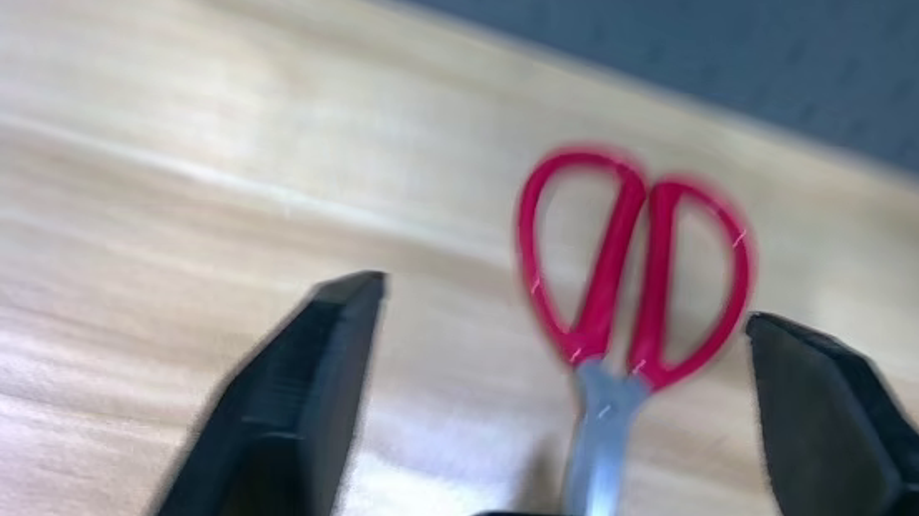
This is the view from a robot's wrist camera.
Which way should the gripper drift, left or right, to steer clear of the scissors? left
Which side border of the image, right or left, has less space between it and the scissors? right
